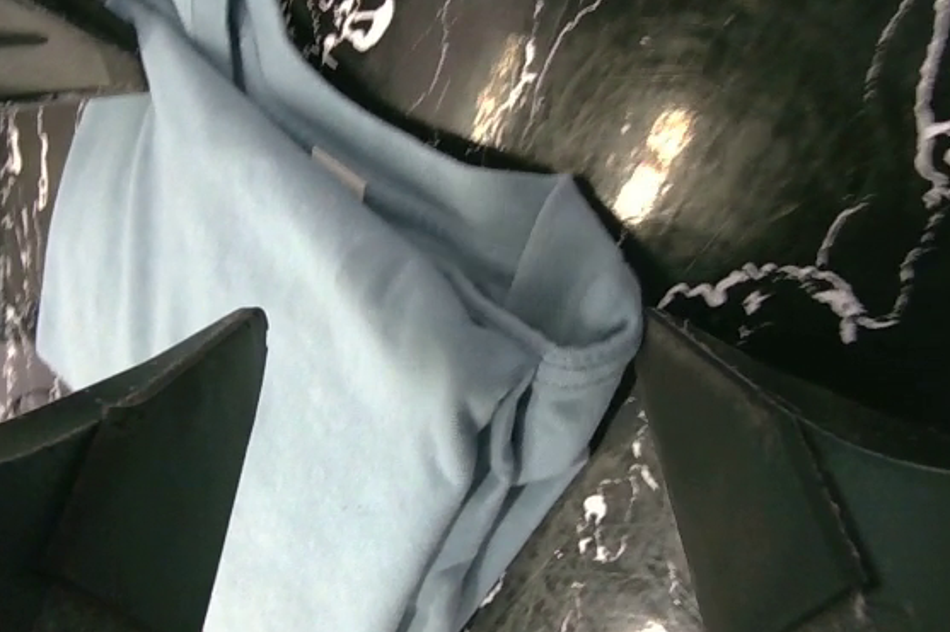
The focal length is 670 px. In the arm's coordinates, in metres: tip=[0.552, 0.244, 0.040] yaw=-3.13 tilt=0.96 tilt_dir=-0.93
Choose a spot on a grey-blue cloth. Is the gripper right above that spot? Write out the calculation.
Grey-blue cloth: at (452, 304)
Where the gripper would land: (460, 318)
Error right in the picture ≈ -0.005 m
Error up in the picture ≈ 0.002 m
Picture right, in the arm's axes = (cos(yaw), sin(yaw)) = (cos(-3.13), sin(-3.13)) = (-1.000, -0.012)
Picture up, in the arm's axes = (-sin(yaw), cos(yaw)) = (0.012, -1.000)
Move = error right * picture right + error up * picture up = -0.005 * (-1.000, -0.012) + 0.002 * (0.012, -1.000) = (0.005, -0.002) m
Target = tip + move = (0.552, 0.244) + (0.005, -0.002) = (0.557, 0.242) m
Length of the move = sqrt(0.005^2 + (-0.002)^2) = 0.005 m
Lined up (within 0.02 m)? 0.005 < 0.02, so yes
